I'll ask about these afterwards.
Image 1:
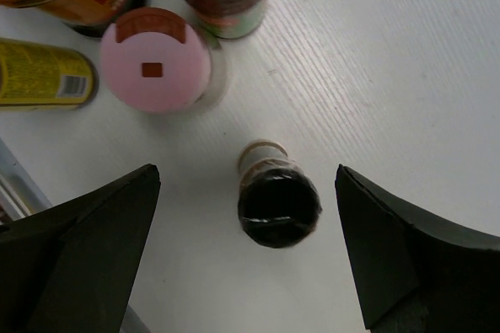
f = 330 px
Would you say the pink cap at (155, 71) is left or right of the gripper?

left

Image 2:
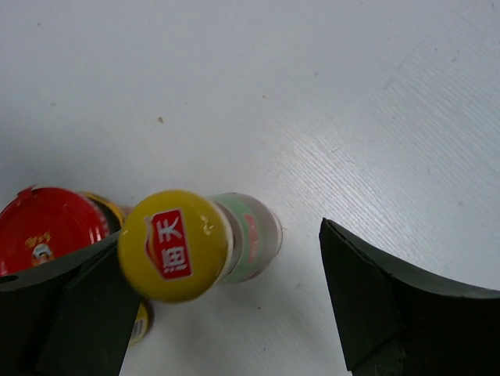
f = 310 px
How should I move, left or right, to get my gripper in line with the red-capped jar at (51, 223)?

left

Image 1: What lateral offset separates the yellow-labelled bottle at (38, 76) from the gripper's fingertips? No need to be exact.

left: 11 centimeters

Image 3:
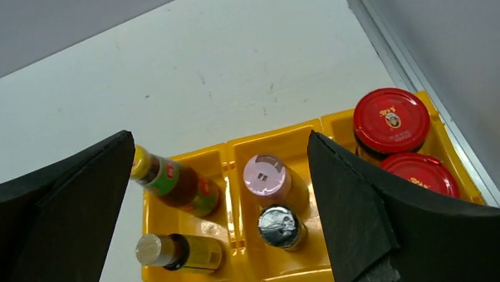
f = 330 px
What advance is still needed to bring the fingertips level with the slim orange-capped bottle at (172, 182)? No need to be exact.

7 centimeters

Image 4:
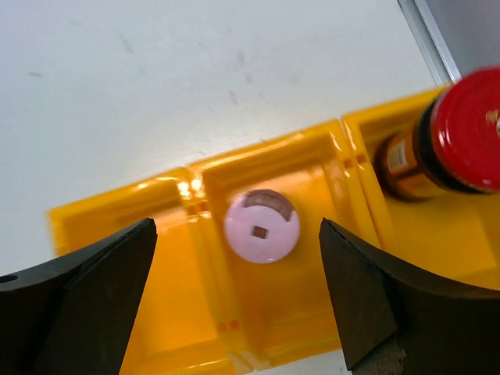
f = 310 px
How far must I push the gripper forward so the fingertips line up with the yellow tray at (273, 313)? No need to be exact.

1 centimeter

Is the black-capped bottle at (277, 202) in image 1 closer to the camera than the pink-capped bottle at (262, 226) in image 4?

yes

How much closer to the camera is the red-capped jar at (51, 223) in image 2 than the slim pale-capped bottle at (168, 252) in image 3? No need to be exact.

16 centimeters

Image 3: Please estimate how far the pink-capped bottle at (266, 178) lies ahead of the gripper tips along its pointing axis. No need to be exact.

7 centimeters

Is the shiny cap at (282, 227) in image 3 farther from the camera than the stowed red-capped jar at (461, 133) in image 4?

yes

